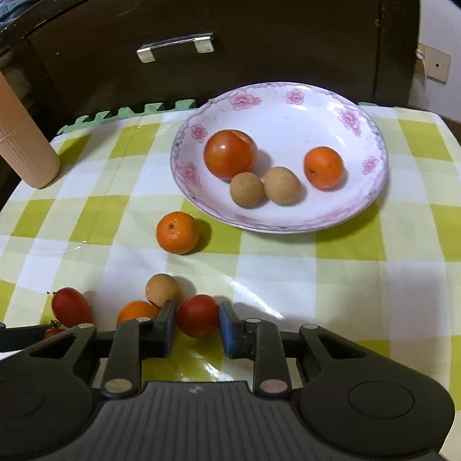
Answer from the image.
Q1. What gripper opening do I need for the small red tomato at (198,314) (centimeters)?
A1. Approx. 2.4cm

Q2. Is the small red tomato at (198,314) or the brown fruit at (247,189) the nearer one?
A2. The small red tomato

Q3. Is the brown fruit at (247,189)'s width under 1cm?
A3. No

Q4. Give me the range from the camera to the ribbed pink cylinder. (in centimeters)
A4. Approx. 21.0cm

